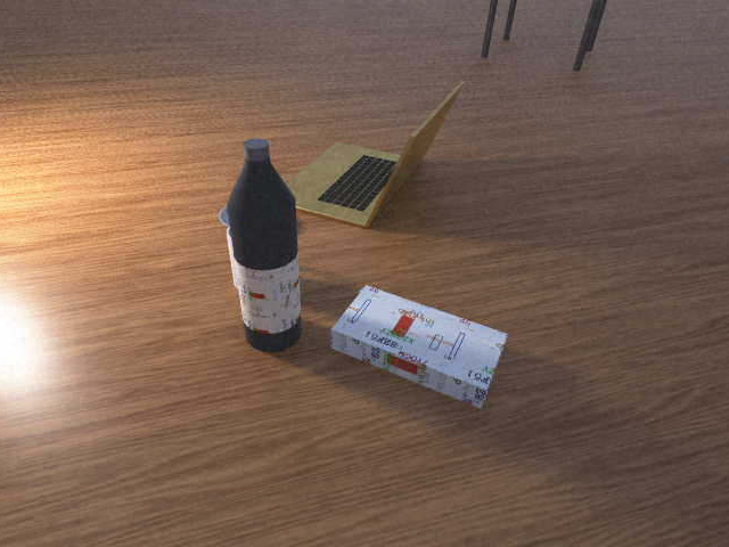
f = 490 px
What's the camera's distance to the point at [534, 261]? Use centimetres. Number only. 95.2
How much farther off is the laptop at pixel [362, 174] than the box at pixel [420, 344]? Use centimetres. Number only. 48.0
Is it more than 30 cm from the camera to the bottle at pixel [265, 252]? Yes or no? yes
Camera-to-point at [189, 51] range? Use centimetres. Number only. 207.6
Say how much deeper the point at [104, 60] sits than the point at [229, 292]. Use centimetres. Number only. 108.8
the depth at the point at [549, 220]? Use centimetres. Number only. 107.6
